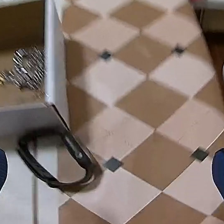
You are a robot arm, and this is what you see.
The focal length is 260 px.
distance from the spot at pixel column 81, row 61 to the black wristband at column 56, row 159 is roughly 11.1 cm
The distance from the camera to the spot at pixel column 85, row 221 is 22.0 cm.
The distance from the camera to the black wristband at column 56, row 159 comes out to 24.2 cm.
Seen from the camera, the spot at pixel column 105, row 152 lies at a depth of 24.3 cm.
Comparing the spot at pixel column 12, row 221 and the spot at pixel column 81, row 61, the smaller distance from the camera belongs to the spot at pixel column 12, row 221.
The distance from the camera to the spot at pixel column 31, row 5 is 23.6 cm.
